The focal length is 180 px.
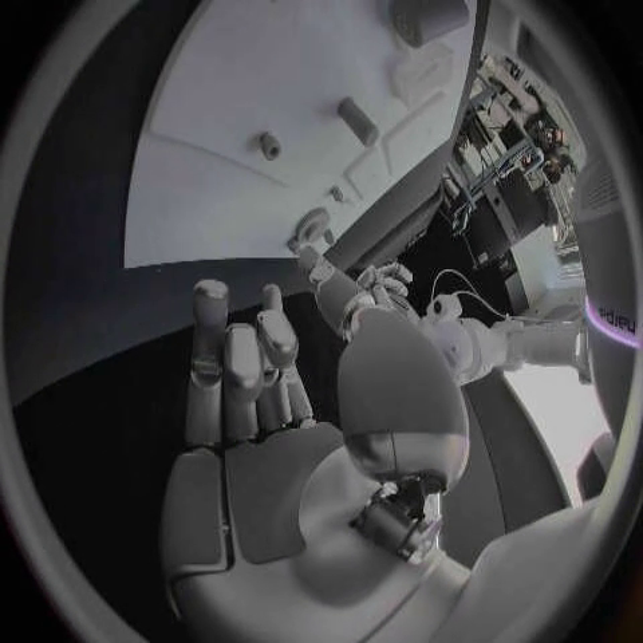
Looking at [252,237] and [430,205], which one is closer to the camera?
[252,237]

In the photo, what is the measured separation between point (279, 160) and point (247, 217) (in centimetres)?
6.8

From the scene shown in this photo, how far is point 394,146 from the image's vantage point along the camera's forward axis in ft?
0.67

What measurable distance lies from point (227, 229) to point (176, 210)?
0.07 m

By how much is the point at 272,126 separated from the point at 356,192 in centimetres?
21.6

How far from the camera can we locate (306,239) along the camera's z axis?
0.920ft

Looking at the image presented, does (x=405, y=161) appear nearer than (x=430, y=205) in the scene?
Yes

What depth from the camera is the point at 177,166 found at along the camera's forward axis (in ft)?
0.27

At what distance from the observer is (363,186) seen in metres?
0.27

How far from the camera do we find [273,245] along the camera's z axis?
27.1cm

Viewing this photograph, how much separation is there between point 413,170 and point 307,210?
10.97 inches

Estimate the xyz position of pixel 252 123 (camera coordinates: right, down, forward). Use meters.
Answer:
(-0.042, -0.104, 0.088)

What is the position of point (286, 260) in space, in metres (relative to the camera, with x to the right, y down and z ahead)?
(-0.061, -0.097, 0.356)

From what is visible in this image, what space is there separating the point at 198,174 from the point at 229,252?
11.6 centimetres

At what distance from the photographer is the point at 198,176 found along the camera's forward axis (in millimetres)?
101

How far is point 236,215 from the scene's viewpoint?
0.17 metres

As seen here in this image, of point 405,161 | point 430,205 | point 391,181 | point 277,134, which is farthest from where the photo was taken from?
point 430,205

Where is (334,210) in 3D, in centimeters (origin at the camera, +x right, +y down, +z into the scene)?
(3.1, -15.2, 29.0)

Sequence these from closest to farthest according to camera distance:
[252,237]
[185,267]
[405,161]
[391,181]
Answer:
[185,267] < [252,237] < [405,161] < [391,181]

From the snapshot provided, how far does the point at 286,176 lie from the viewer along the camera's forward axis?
0.15 meters

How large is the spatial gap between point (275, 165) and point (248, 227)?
0.08 meters

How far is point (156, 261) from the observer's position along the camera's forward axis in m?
0.13

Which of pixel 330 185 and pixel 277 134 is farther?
pixel 330 185
